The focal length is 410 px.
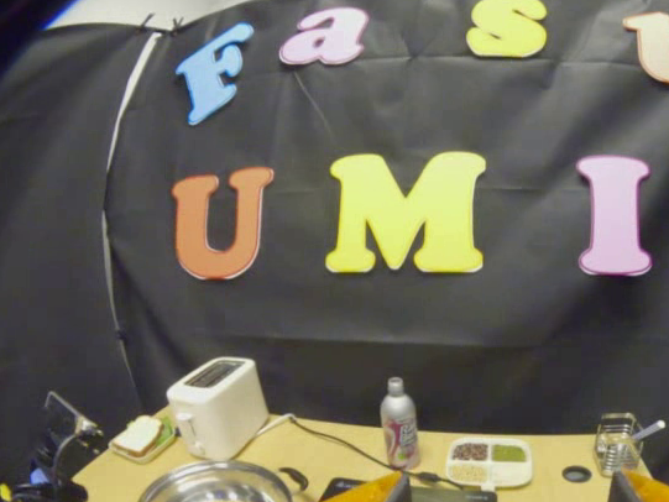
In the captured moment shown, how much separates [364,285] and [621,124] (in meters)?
0.72

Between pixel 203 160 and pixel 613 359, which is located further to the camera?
pixel 203 160

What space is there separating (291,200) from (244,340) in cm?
41.7

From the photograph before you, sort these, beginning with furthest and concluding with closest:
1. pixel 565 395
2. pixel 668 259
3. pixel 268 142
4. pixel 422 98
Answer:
pixel 268 142 → pixel 422 98 → pixel 565 395 → pixel 668 259

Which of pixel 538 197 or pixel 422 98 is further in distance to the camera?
pixel 422 98

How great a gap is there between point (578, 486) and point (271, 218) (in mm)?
930

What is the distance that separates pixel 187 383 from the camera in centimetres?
76.4

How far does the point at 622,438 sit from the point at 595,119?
0.76 meters

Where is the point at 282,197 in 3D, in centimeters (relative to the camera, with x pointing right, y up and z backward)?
(-13.8, 15.2, -99.1)

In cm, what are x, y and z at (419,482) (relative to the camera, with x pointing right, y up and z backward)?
(11.6, -45.1, -57.5)

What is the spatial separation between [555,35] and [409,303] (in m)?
0.83

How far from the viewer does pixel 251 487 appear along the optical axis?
1.748ft

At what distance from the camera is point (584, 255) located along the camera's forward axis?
0.71m

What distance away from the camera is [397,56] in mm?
901

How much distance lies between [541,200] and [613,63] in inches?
17.81

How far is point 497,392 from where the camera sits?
784 millimetres

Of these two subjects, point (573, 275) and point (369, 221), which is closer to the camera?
point (573, 275)

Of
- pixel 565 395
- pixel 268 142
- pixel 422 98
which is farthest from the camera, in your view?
pixel 268 142

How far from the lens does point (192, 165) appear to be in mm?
1097

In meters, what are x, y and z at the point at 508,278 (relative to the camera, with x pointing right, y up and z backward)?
(0.366, -0.063, -0.781)

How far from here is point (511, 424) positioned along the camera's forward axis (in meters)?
0.77

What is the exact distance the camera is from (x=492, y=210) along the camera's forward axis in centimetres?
80.1

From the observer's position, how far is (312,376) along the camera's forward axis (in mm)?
967
